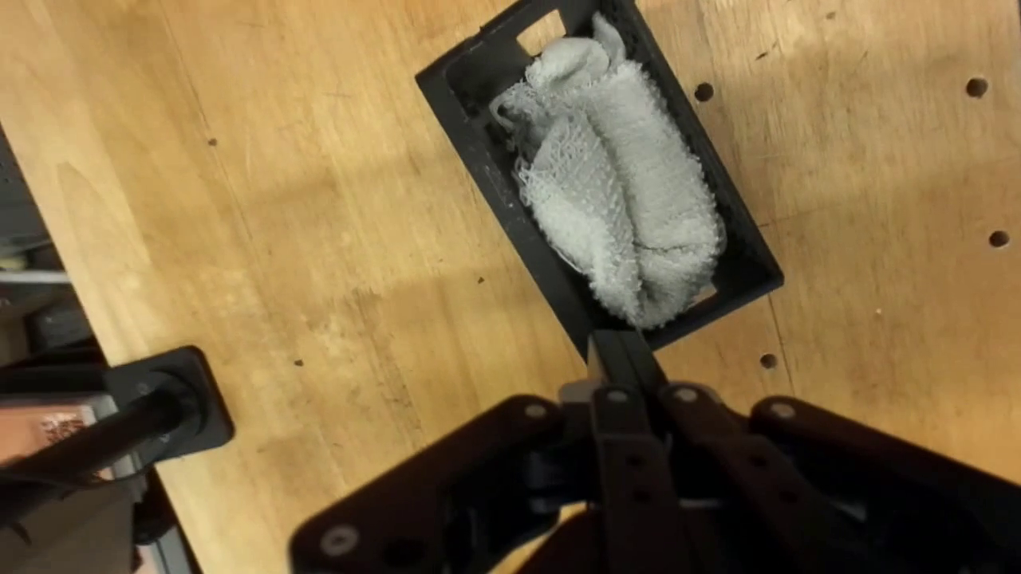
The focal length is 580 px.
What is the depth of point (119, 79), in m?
0.38
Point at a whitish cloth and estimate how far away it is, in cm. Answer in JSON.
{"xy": [615, 192], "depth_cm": 22.1}
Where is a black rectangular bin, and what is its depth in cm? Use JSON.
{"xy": [480, 68], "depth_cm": 23.1}
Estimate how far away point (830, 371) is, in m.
0.34
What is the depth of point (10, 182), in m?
0.99
